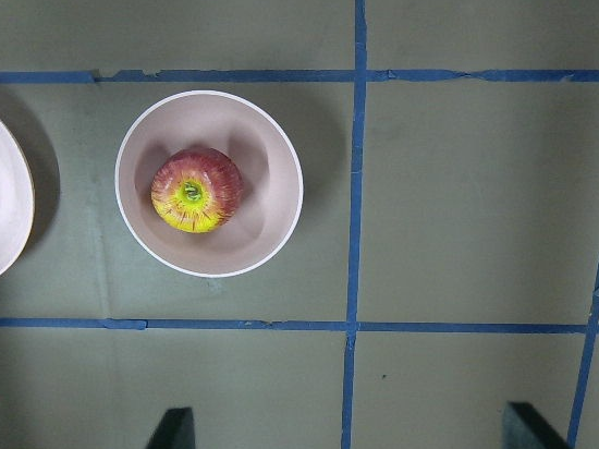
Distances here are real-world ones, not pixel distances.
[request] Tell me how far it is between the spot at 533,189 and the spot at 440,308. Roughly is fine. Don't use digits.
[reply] one hundred forty-two millimetres
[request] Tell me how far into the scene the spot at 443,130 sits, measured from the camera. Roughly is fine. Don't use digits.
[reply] four hundred forty-five millimetres
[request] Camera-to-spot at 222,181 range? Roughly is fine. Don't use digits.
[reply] four hundred five millimetres
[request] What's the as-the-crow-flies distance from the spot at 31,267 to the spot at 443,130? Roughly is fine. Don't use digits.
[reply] four hundred fourteen millimetres
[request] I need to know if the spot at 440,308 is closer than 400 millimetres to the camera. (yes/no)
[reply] no
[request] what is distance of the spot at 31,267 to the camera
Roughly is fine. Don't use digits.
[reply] four hundred ninety-eight millimetres
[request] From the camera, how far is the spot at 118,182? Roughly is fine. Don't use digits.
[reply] four hundred three millimetres
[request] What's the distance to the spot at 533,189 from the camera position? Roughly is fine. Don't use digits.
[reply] four hundred fifty-five millimetres
